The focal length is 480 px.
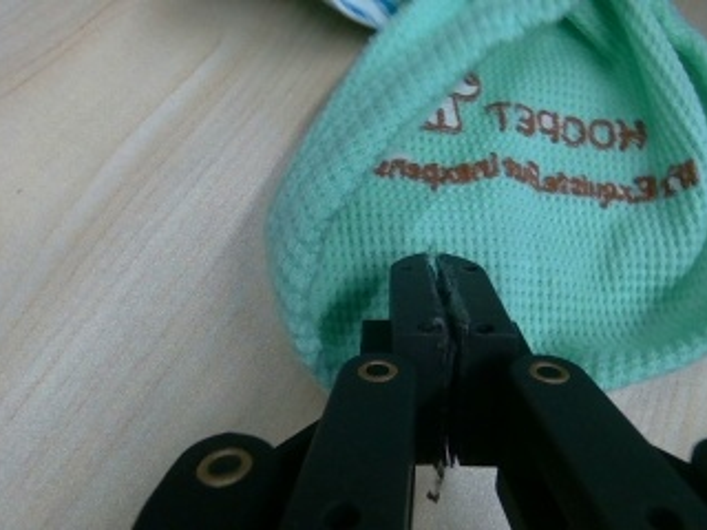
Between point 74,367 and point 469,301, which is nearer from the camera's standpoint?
point 469,301

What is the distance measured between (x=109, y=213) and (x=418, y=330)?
82 mm

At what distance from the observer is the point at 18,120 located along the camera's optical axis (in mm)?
121

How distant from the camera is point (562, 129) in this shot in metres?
0.127

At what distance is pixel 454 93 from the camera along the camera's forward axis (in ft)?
0.420

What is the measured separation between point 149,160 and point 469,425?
0.096 m

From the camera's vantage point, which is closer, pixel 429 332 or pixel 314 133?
pixel 429 332

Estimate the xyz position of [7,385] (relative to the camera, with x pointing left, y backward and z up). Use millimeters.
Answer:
(72, -105, -25)

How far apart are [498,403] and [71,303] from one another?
9.3cm

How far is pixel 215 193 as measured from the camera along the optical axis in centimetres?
11.9

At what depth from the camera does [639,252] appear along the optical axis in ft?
0.390

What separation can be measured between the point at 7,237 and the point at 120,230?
0.078 feet

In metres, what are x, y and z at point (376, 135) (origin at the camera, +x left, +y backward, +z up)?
(-0.005, -0.096, 0.026)

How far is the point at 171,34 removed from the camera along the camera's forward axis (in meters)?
0.130

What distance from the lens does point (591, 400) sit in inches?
2.35

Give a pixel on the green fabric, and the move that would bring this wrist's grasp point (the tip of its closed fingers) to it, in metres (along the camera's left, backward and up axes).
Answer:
(442, 219), offset (-0.001, 0.008, 0.017)

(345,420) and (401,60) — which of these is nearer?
(345,420)

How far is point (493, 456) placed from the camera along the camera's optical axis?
0.074 meters
